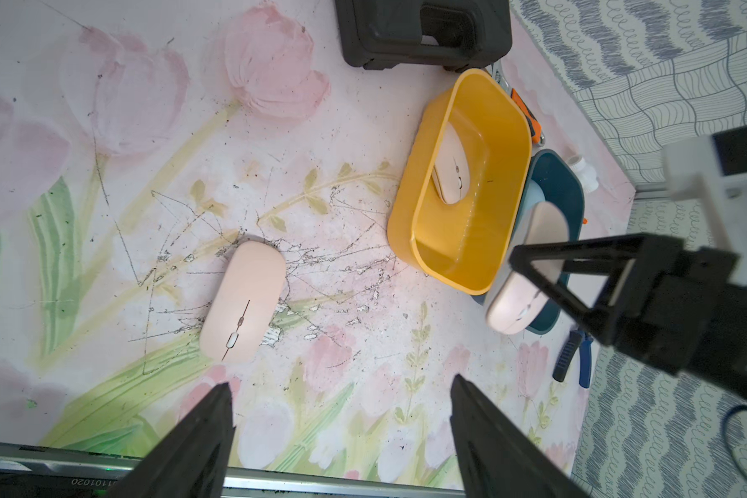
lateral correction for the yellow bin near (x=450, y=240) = right
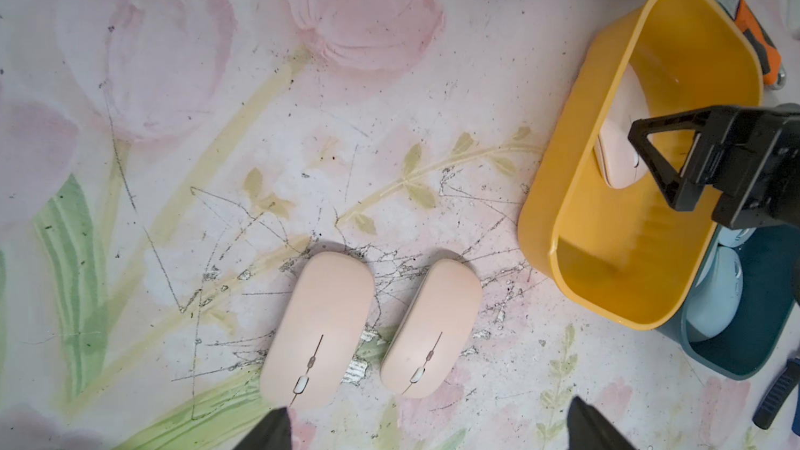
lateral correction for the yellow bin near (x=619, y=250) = right
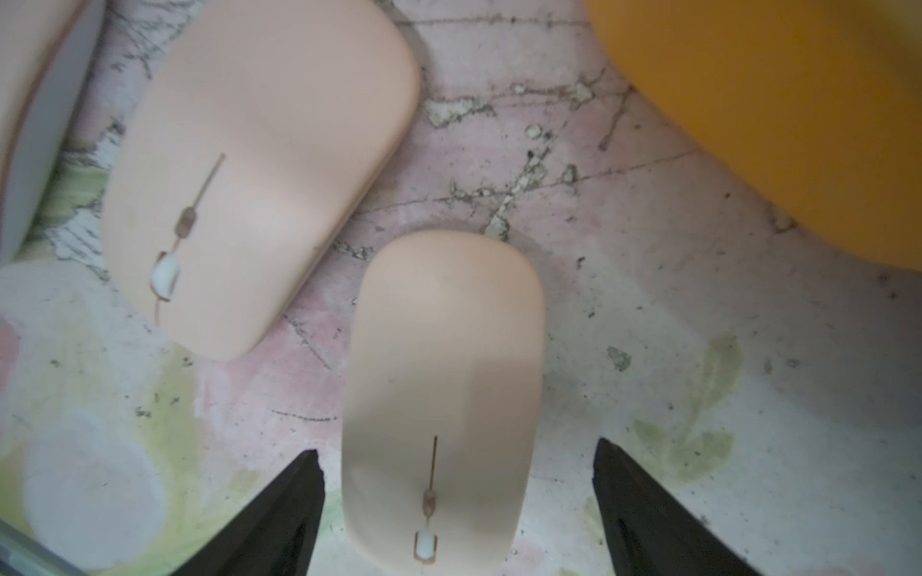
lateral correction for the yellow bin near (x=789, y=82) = right
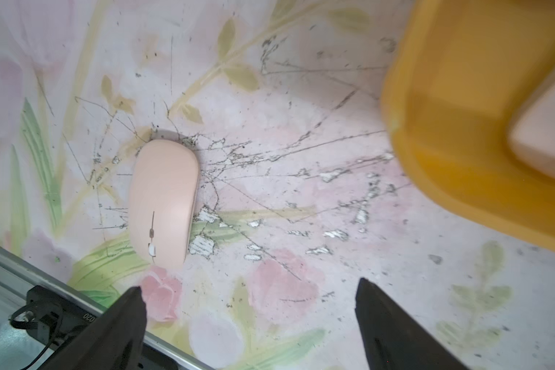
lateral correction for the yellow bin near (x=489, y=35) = right
